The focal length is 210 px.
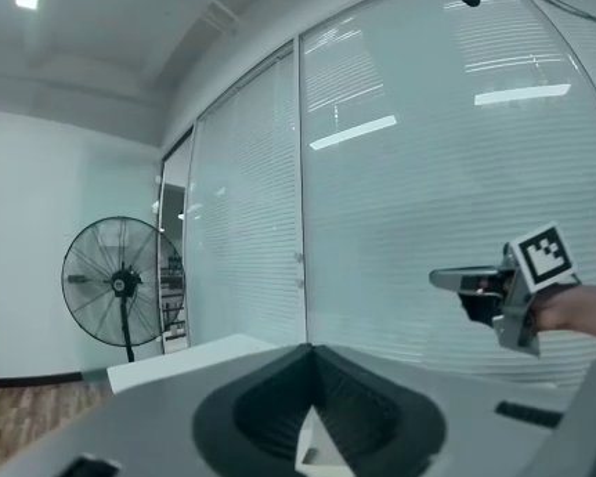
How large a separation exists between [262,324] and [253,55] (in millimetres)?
1630

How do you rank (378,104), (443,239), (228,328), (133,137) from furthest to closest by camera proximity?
(133,137), (228,328), (378,104), (443,239)

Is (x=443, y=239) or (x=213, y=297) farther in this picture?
(x=213, y=297)

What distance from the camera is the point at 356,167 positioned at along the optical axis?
2.223ft

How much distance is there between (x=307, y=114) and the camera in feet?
2.72

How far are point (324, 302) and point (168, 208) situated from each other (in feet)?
7.12

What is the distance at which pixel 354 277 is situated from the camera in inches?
25.77

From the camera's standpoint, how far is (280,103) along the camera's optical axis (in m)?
0.95

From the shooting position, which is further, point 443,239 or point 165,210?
point 165,210

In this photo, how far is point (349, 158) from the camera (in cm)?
69.6

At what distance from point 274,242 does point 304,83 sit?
2.488 ft

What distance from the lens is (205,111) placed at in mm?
1487

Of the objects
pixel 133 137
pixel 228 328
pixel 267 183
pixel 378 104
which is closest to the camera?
pixel 378 104

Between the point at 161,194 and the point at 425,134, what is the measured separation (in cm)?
246.8

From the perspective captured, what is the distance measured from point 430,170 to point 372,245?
0.29 metres

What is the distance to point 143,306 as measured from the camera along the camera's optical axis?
1174 mm

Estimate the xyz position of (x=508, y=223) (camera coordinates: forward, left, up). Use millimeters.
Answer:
(390, -542, 43)

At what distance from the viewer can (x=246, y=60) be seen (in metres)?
1.18

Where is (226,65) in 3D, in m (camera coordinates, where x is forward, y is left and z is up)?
(1.368, 0.598, 1.378)

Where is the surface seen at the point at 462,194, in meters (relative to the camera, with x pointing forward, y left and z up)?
(0.470, -0.450, 0.125)

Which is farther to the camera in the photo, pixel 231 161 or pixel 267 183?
pixel 231 161

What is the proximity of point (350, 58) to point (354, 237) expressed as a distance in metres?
0.77

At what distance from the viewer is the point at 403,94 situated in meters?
0.58
